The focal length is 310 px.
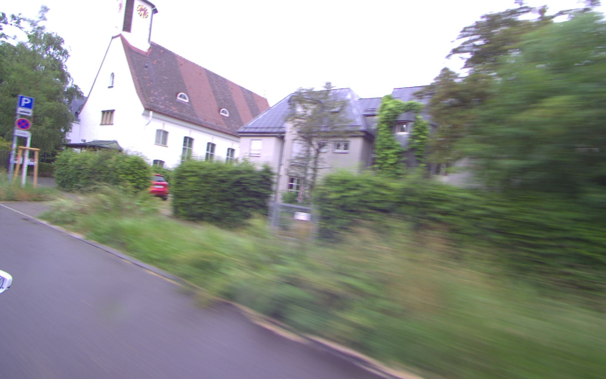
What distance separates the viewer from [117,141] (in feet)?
88.8

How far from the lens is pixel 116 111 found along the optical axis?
27.6m

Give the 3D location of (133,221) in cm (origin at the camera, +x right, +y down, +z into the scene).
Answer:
(-378, 51, 690)

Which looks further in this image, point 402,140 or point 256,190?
point 402,140

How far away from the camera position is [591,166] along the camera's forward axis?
249 inches

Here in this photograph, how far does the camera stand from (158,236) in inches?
269

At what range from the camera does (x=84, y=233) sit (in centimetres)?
725

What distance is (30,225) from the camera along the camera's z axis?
7637 mm

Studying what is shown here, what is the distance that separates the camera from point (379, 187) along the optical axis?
774 cm

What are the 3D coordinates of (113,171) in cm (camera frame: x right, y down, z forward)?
(-906, -118, 1477)

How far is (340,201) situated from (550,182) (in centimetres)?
434

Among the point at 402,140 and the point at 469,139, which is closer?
the point at 469,139

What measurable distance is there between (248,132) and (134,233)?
1880 cm

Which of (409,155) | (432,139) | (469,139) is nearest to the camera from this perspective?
(469,139)

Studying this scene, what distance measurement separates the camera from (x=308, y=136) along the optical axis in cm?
1869

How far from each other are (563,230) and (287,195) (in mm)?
15086

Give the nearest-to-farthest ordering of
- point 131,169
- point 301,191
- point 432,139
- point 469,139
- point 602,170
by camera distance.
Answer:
point 602,170 → point 469,139 → point 432,139 → point 131,169 → point 301,191

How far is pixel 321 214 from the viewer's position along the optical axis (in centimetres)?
826

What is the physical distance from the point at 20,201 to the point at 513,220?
50.2ft

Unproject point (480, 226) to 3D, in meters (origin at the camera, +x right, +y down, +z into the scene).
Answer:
(3.56, 0.55, 6.29)

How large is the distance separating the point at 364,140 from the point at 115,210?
14951 mm

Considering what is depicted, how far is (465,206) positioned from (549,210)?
1.38m
